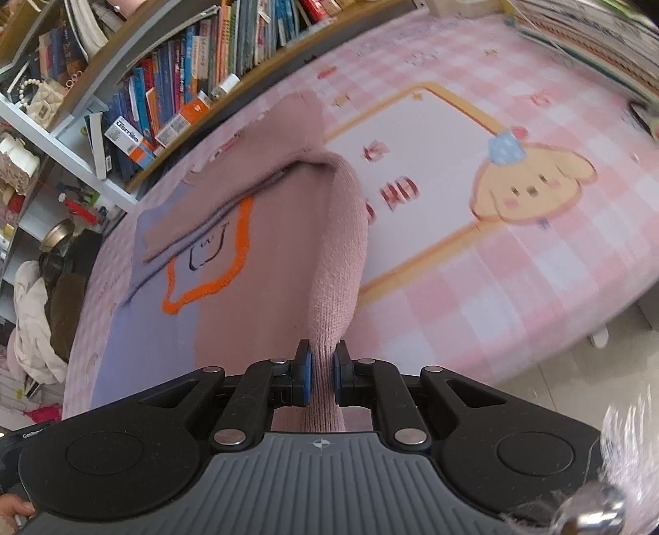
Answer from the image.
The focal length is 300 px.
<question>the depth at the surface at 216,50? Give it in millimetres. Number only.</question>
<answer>513</answer>
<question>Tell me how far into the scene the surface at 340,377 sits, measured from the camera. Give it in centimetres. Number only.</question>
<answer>9.8</answer>
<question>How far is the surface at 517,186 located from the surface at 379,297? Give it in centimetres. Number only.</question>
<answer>12.4</answer>
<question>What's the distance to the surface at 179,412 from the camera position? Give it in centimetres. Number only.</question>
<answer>6.2</answer>
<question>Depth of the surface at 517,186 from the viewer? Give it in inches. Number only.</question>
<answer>6.7</answer>
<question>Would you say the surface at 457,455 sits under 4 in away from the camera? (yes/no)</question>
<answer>yes</answer>
